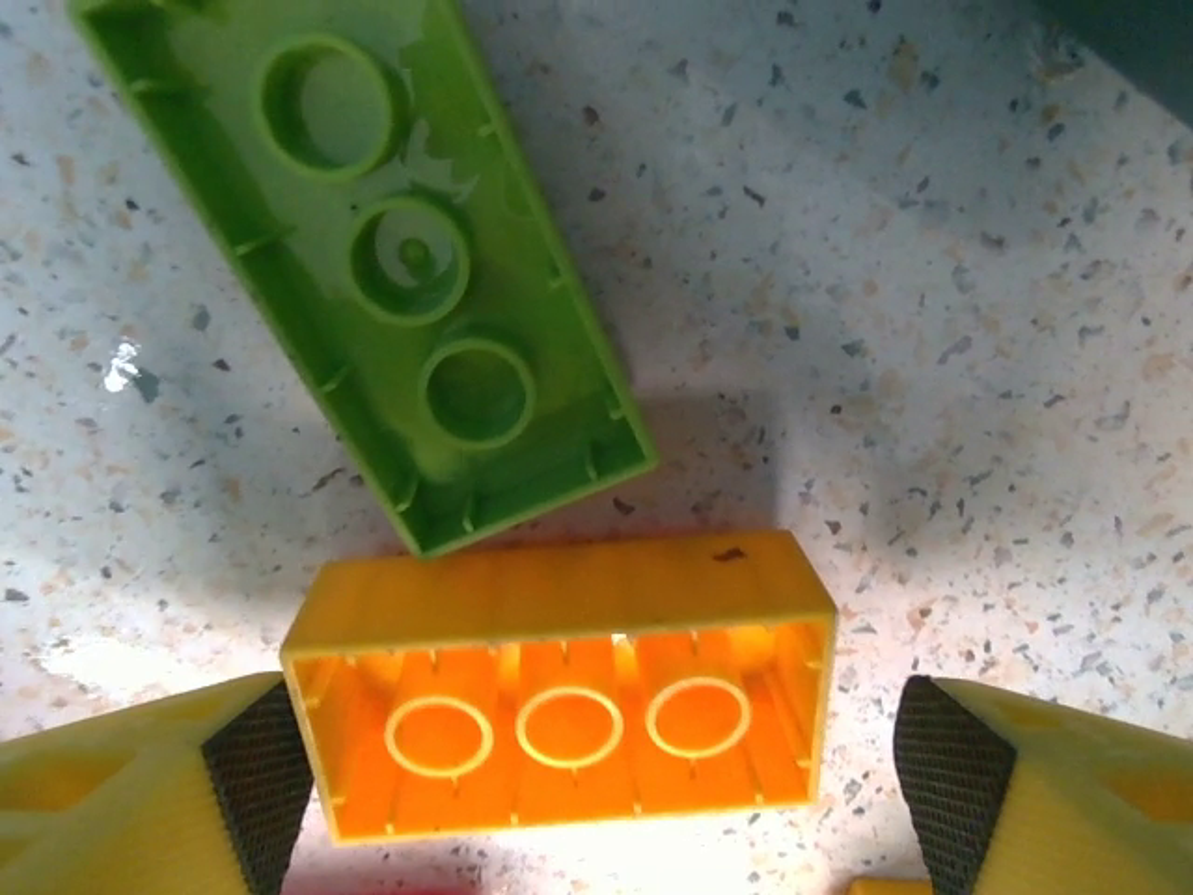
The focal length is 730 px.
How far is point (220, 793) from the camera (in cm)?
7.2
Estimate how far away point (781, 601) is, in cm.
8.4
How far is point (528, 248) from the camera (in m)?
0.078
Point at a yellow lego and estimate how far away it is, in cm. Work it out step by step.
Pixel: (541, 685)
Opposite edges: (296, 707), (829, 662)
Span in pixels = √((829 - 296)² + (707 - 662)²) = 535 px
True span ≈ 6.2 cm
Distance from the camera = focal length · true span / span in pixels = 730 · 6.2 / 535 = 8.5 cm
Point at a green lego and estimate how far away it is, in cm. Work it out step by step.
Pixel: (338, 140)
Opposite edges: (256, 300), (513, 137)
Span in pixels = √((513 - 256)² + (300 - 137)²) = 304 px
True span ≈ 3.1 cm
Distance from the camera = focal length · true span / span in pixels = 730 · 3.1 / 304 = 7.4 cm
